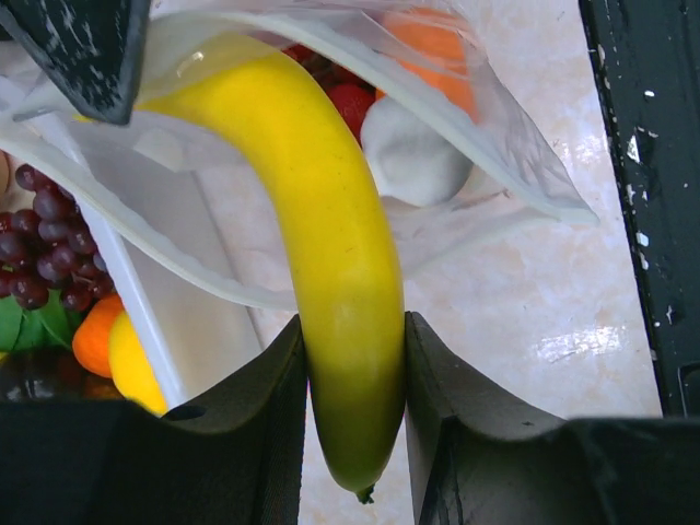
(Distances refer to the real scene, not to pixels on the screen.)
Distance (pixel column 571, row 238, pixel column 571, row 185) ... 40mm.
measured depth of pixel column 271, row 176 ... 134mm.
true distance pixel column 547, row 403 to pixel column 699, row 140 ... 216mm.
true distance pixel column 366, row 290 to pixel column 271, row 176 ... 42mm.
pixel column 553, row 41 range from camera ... 308mm.
